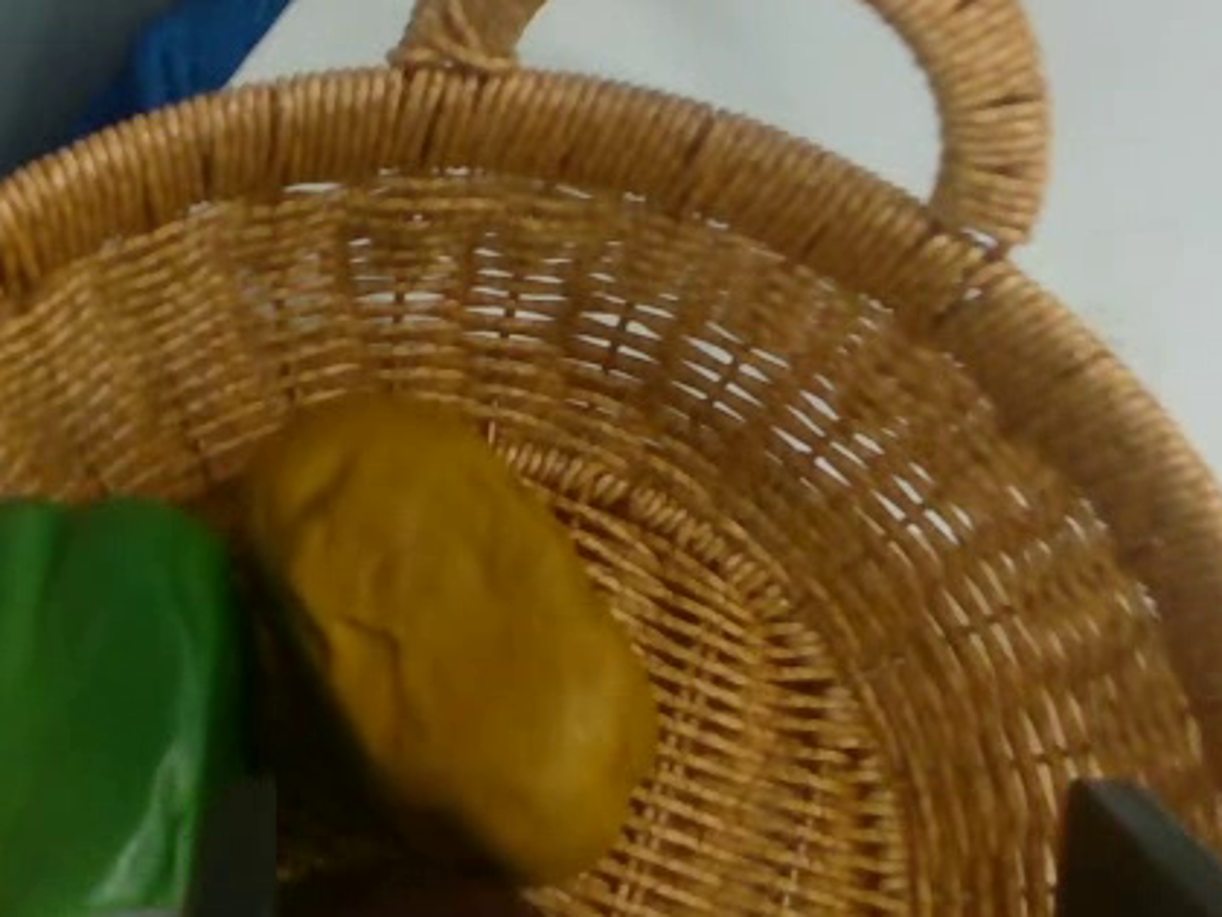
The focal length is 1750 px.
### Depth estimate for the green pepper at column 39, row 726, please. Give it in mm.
It's 271mm away.

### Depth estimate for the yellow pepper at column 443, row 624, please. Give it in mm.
It's 288mm away.

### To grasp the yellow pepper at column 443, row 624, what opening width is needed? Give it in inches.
Just about 1.9in.

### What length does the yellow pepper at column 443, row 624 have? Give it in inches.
About 3.6in.

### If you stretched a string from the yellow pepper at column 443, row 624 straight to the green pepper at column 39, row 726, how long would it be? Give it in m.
Approximately 0.067m.

